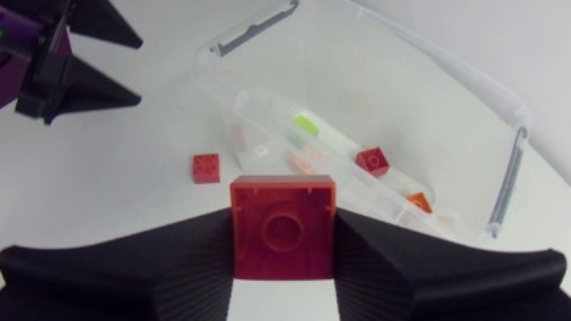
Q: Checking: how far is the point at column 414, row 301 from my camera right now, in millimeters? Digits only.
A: 42
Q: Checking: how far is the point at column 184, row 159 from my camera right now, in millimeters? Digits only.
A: 415
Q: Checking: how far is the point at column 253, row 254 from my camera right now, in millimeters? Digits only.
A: 98
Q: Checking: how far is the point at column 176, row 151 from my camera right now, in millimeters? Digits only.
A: 420
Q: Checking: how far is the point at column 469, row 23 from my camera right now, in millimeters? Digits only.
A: 457
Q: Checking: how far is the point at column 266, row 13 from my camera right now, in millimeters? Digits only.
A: 316
